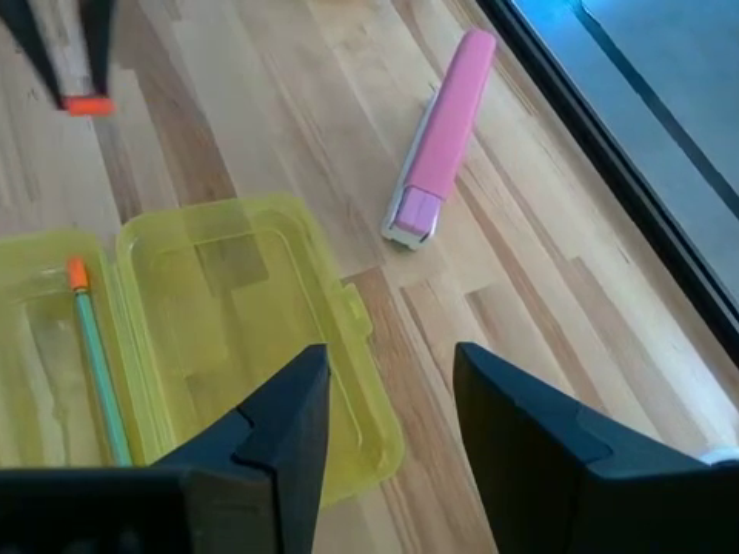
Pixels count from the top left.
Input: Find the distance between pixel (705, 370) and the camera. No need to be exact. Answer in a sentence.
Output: The camera sees pixel (705, 370) at a depth of 404 mm.
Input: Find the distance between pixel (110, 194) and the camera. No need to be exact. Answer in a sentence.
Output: The camera sees pixel (110, 194) at a depth of 372 mm.
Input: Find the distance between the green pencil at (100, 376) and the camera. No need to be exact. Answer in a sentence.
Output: The camera sees the green pencil at (100, 376) at a depth of 315 mm.
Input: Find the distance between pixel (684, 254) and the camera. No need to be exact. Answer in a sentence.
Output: The camera sees pixel (684, 254) at a depth of 444 mm.
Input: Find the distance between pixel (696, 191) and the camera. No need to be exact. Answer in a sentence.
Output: The camera sees pixel (696, 191) at a depth of 1732 mm.
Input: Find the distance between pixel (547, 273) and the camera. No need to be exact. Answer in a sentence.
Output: The camera sees pixel (547, 273) at a depth of 416 mm.
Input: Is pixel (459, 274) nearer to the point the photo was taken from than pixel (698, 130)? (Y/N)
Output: Y
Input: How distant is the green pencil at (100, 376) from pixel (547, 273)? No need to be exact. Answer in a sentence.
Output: The 3D distance between pixel (547, 273) and the green pencil at (100, 376) comes to 342 mm.
